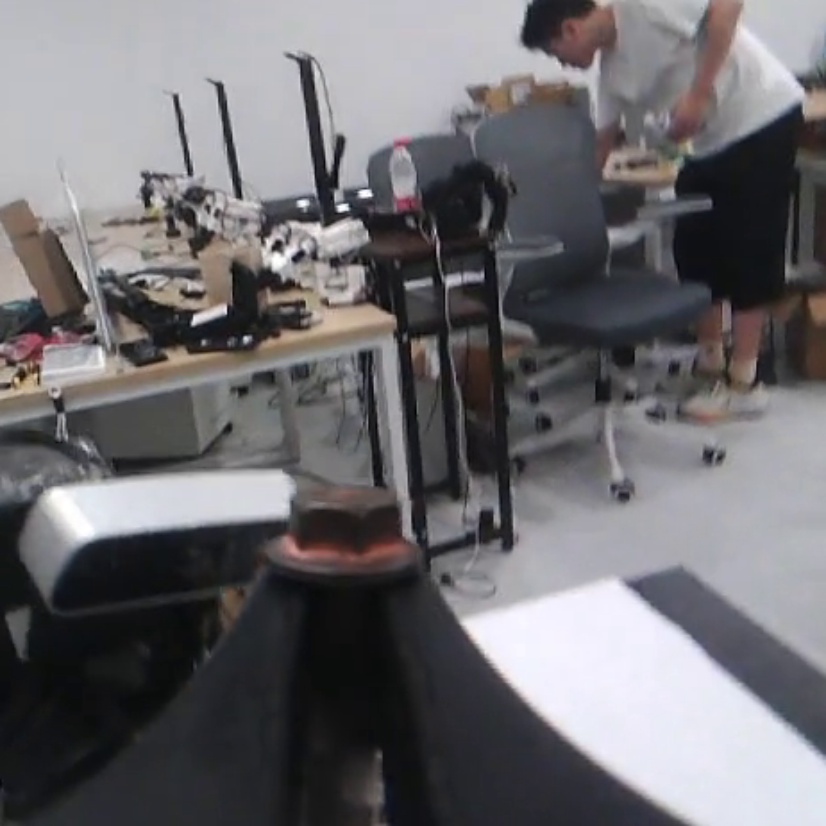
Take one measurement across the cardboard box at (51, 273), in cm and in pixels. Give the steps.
True span ≈ 29.8 cm
Endpoints: (15, 202), (71, 313)
Span in pixels = √((71 − 15)² + (313 − 202)²) = 124 px
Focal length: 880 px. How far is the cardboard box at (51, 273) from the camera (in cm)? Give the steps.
Depth = focal length × true span / span in pixels = 880 × 29.8 / 124 = 211.5 cm
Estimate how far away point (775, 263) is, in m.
2.833
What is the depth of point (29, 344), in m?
1.991
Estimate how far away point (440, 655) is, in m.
0.092
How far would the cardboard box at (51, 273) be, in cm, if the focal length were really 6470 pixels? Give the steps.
Depth = focal length × true span / span in pixels = 6470 × 29.8 / 124 = 1554.9 cm
